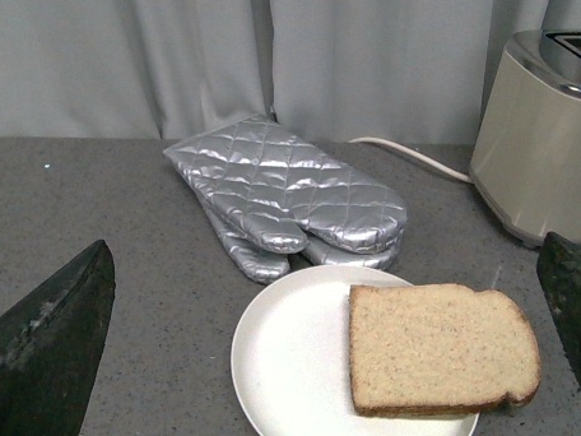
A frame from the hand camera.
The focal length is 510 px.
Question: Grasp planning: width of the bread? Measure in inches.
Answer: ~5.6 in.

